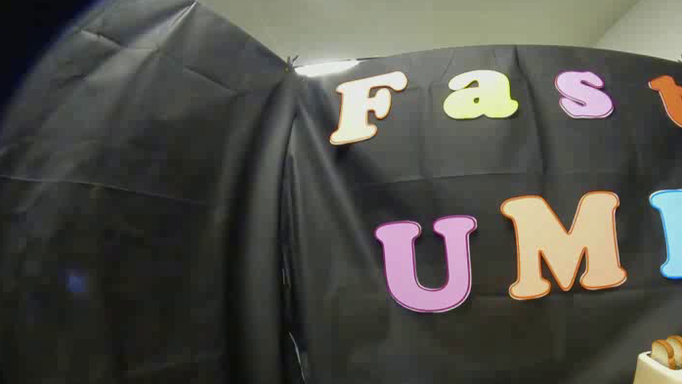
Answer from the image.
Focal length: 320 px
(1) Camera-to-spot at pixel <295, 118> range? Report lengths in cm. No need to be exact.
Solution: 112
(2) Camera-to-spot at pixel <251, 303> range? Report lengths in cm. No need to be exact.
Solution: 75
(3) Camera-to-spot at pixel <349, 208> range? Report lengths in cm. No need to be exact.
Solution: 92
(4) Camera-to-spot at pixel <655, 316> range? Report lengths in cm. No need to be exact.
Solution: 42
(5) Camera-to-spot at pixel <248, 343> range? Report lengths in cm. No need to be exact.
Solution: 70
